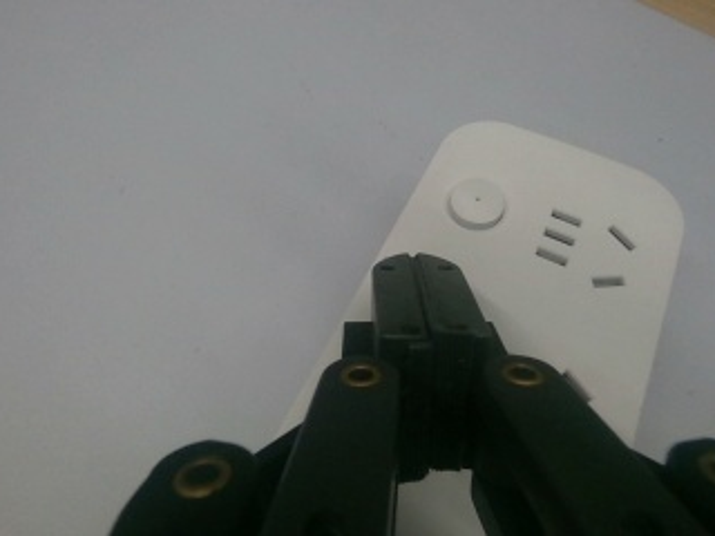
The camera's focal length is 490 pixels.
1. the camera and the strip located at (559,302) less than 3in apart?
No.
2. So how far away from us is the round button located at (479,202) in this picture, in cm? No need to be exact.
~12cm.
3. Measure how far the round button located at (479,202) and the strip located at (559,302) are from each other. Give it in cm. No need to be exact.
~3cm.
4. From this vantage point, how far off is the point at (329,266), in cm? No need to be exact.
~15cm.
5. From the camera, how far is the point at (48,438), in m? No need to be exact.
~0.13m.
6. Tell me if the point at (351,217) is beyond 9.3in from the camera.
No.
